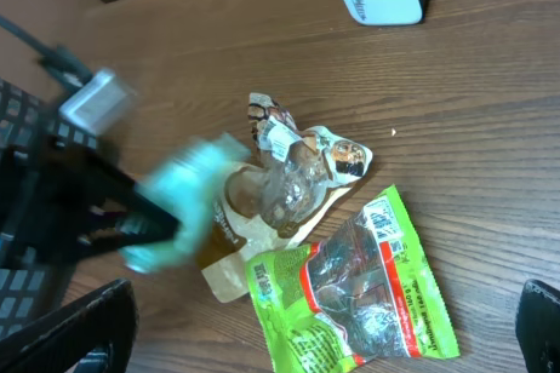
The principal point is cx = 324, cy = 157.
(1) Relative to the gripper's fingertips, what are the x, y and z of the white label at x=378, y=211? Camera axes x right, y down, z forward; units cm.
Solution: (4.8, 1.3, 25.4)
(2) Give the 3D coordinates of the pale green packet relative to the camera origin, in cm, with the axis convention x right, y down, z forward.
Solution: (2.0, 12.2, 32.7)
